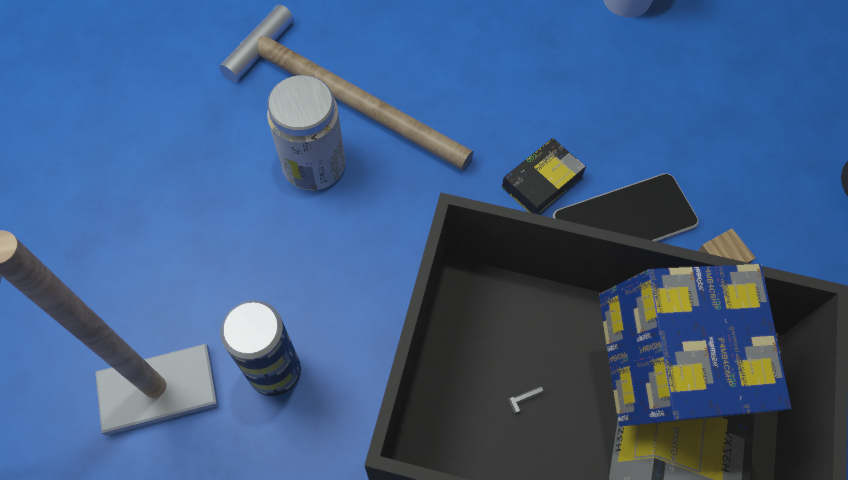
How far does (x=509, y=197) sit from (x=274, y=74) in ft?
1.055

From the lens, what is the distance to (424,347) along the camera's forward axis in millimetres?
799

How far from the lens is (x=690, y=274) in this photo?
62.4 cm

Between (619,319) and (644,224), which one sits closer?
(619,319)

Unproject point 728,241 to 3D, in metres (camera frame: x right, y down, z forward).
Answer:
(0.316, 0.002, 0.816)

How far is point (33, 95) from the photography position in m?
0.928

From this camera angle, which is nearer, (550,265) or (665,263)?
(665,263)

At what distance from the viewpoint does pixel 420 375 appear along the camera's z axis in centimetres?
78.7

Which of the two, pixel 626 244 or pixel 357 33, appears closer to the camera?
pixel 626 244

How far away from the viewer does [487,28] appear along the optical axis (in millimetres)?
981

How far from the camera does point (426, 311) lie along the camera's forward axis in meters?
0.783

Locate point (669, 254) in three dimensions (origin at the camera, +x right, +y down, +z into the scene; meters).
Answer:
(0.225, 0.013, 0.719)

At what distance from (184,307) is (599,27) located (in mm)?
601

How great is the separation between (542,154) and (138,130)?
1.524ft

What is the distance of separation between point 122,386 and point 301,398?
17.3 centimetres

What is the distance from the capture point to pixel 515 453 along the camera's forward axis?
755 mm

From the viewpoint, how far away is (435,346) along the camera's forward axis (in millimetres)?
800
